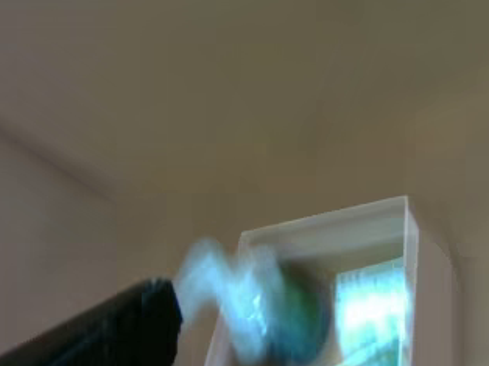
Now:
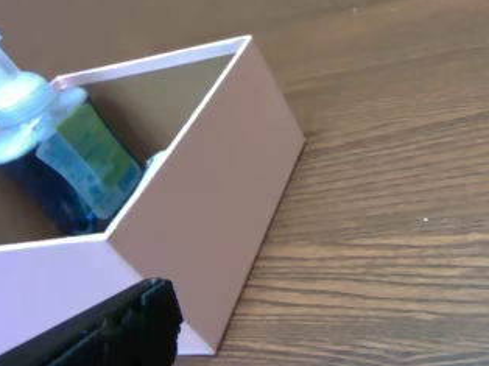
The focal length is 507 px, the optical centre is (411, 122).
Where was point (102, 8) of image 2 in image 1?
[203, 104]
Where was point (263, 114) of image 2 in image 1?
[426, 256]
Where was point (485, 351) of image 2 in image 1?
out of view
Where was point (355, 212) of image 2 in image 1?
out of view
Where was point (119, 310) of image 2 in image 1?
on the gripper
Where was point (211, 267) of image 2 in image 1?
out of view
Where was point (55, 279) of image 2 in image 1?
out of view
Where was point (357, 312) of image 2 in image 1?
out of view
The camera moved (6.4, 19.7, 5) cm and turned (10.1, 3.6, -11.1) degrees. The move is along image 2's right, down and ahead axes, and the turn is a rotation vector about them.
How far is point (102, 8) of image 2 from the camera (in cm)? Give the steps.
Same point in image 1: (203, 104)
Lens distortion: small
With the camera's turn undone = (203, 104) rotated by (-10.1, -3.6, 11.1) degrees = (163, 150)
Parallax in y = 150 - 8 = 142 px
Pixels from centre = 150 - 122 = 28 px
Depth = (focal length * move down - pixels from centre * move ahead) / parallax = (507 * 19.7 - 28 * 5) / 142 = (9987.9 - 140) / 142 = 9847.9 / 142 = 69.4 cm
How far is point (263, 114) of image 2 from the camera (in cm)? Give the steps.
Same point in image 1: (426, 256)
Lens distortion: small
With the camera's turn undone = (426, 256) rotated by (-10.1, -3.6, 11.1) degrees = (357, 354)
Parallax in y = 354 - 114 = 240 px
Pixels from centre = 354 - 122 = 232 px
Depth = (focal length * move down - pixels from centre * move ahead) / parallax = (507 * 19.7 - 232 * 5) / 240 = (9987.9 - 1160) / 240 = 8827.9 / 240 = 36.8 cm
